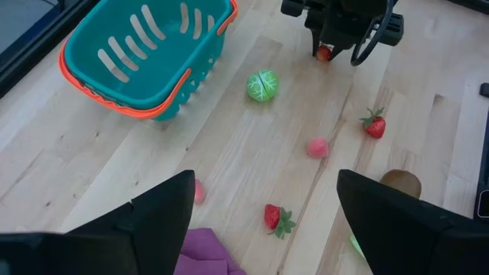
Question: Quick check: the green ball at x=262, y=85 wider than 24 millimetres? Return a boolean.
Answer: true

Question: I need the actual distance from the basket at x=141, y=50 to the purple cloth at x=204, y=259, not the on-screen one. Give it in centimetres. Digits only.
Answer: 35.1

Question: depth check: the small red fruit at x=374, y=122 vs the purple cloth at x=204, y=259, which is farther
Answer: small red fruit

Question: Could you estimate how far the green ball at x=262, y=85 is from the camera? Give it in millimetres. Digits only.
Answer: 375

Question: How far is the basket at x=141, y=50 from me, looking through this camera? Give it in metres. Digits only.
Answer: 0.426

